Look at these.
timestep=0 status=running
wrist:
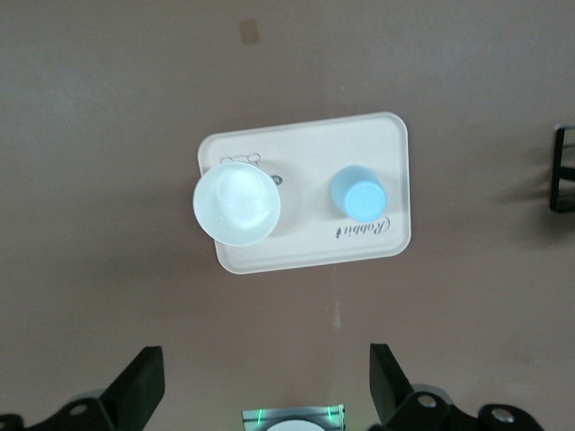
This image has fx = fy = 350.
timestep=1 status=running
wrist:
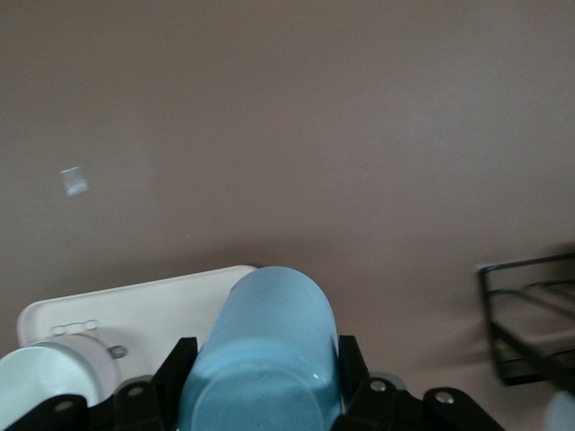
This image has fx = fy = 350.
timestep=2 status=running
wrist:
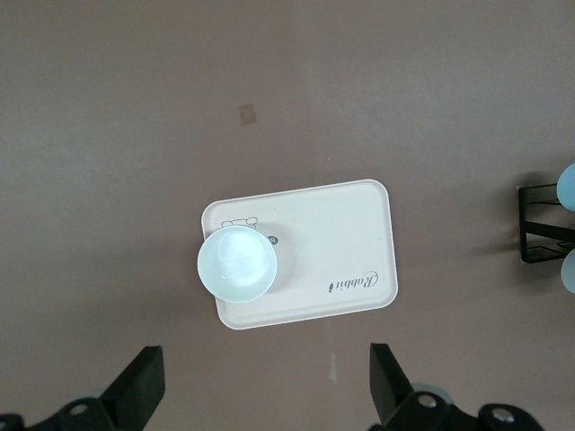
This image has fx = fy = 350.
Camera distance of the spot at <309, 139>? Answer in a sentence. The distance from the camera to the spot at <309, 139> is 559 mm.
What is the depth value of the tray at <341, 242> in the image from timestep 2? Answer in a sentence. Along the camera's viewing axis, the tray at <341, 242> in the image from timestep 2 is 582 mm out.
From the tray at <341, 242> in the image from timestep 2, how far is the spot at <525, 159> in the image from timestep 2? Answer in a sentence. The distance of the tray at <341, 242> in the image from timestep 2 from the spot at <525, 159> in the image from timestep 2 is about 336 mm.
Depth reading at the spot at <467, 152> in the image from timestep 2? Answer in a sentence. The depth of the spot at <467, 152> in the image from timestep 2 is 571 mm.
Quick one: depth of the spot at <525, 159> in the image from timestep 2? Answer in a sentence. The distance between the lens and the spot at <525, 159> in the image from timestep 2 is 576 mm.
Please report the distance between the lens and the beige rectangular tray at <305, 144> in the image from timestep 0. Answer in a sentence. The camera is separated from the beige rectangular tray at <305, 144> in the image from timestep 0 by 511 mm.
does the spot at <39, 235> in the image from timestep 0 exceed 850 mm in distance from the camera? No
